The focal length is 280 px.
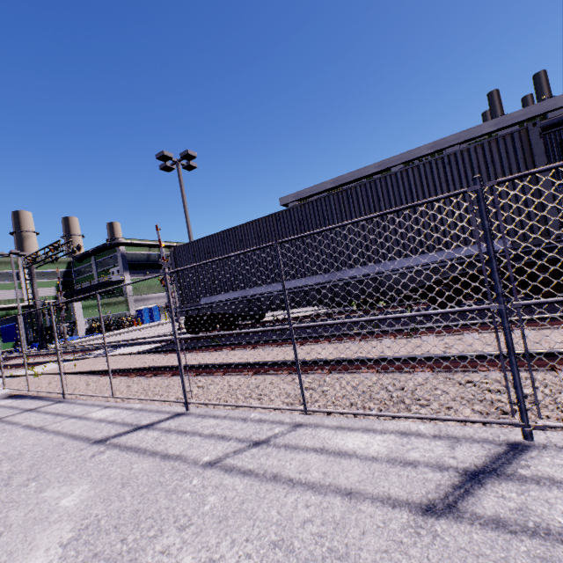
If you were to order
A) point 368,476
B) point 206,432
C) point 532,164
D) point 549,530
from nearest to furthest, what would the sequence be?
point 549,530
point 368,476
point 206,432
point 532,164

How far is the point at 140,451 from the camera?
3391 mm

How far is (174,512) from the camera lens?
7.46 ft

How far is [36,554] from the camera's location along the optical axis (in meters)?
2.14

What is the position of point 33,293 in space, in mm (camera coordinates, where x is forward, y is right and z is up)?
(26641, -23435, -1124)

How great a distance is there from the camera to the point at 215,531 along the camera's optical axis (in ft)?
6.59

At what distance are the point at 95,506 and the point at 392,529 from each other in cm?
253

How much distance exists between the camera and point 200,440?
3.41 metres

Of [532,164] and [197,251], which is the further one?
[197,251]

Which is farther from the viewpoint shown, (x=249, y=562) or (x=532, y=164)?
(x=532, y=164)

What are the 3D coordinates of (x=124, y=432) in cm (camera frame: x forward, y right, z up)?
(405, -226, -217)

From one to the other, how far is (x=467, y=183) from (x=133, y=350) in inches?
533

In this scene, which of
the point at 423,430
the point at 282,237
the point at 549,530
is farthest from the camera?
the point at 282,237

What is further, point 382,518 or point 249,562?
point 382,518

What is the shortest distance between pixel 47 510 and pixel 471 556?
11.2ft

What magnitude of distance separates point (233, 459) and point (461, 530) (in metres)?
1.99

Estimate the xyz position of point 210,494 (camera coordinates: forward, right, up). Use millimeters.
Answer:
(2406, -605, -1823)

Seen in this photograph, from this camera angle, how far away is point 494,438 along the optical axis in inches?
97.3

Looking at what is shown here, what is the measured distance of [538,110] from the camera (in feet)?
61.4

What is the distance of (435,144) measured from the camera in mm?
21688

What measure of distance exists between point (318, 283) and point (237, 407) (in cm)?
534

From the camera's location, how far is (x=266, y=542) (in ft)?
6.07

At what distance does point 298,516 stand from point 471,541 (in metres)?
1.06
